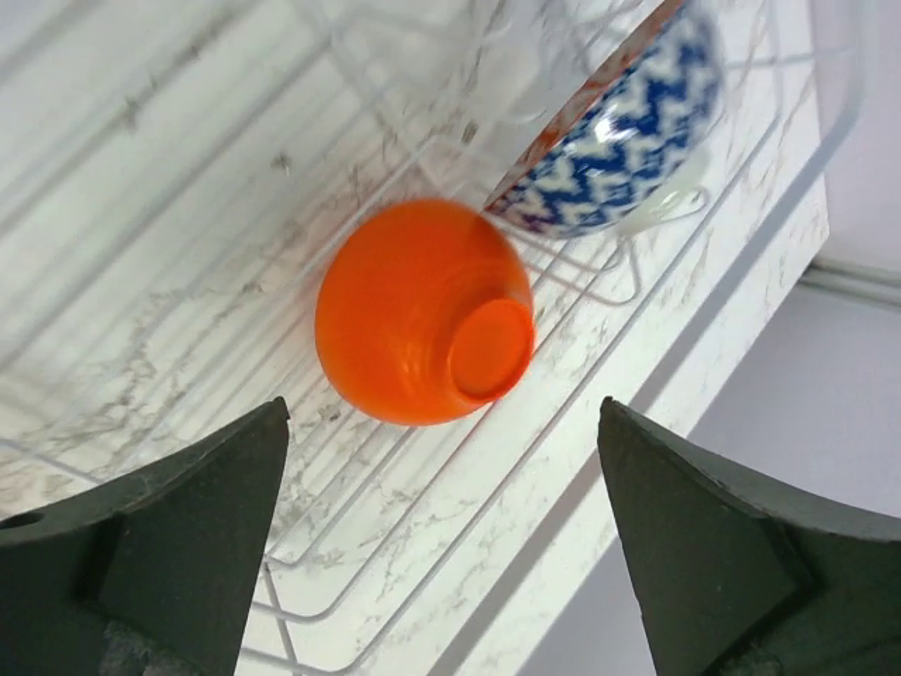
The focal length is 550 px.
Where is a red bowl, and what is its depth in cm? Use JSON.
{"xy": [421, 331], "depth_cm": 21.9}
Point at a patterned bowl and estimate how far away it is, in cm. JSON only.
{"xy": [620, 141], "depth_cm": 18.6}
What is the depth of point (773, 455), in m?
0.56
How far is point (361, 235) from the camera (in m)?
0.24
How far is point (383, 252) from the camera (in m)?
0.23
